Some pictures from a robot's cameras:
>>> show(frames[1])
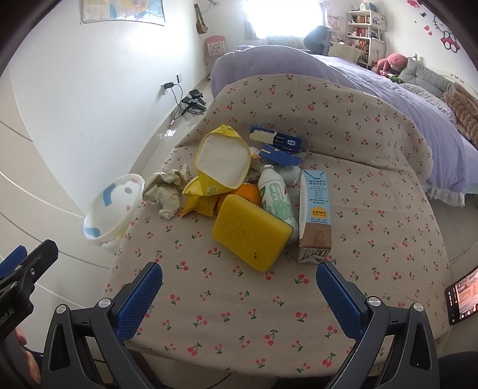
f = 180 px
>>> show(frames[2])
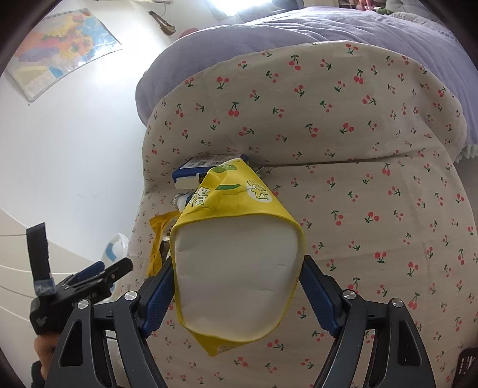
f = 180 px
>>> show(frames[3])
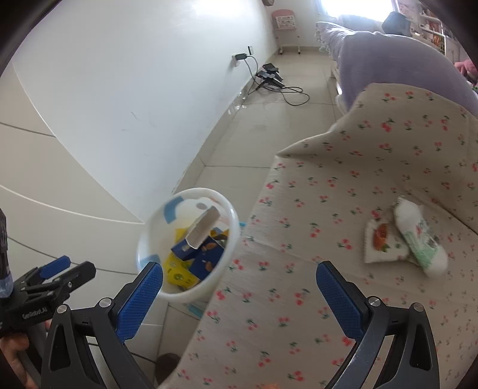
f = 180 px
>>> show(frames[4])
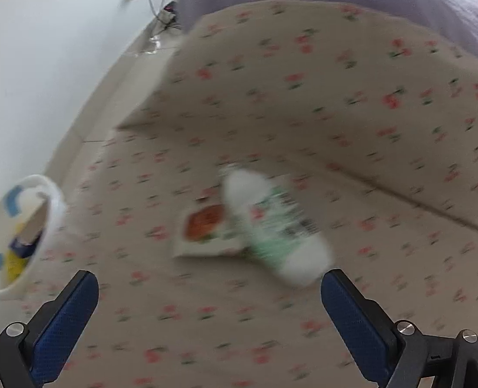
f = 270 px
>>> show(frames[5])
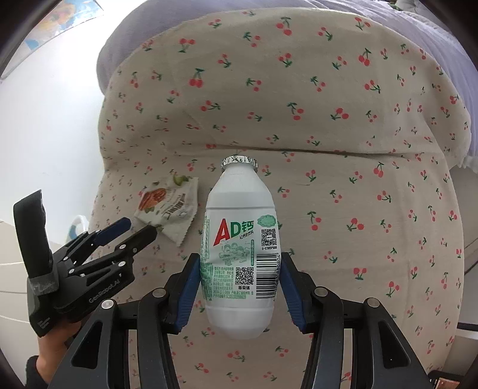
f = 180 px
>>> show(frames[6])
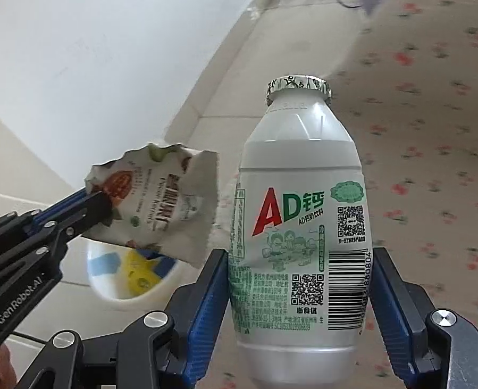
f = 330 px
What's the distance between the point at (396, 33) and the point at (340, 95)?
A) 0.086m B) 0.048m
A)
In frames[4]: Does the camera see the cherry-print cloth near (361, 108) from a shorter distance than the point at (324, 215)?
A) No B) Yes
B)
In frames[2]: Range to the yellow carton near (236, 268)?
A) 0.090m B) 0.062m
A)
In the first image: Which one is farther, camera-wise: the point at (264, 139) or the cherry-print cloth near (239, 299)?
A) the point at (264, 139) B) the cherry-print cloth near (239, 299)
A)
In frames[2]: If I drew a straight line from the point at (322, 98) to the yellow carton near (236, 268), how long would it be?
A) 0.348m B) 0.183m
B)
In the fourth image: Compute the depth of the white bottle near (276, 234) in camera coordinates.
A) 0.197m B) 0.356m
A)
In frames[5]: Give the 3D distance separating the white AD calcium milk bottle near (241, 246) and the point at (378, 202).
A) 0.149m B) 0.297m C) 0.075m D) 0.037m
A)
